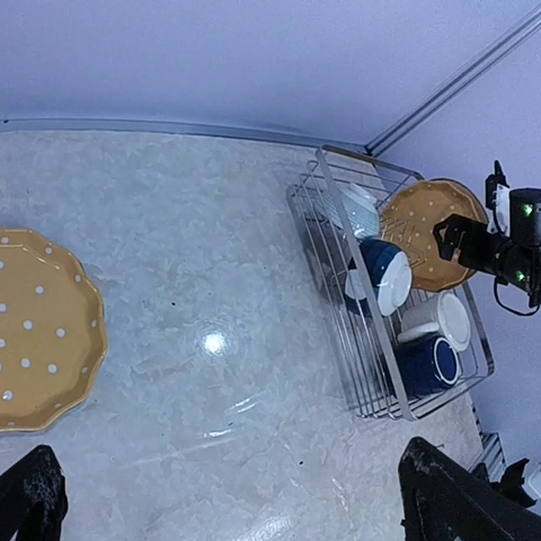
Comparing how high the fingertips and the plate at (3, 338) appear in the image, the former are lower.
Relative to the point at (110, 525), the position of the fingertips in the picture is higher.
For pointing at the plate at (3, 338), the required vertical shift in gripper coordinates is down.
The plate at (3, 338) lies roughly 30 centimetres from the fingertips.
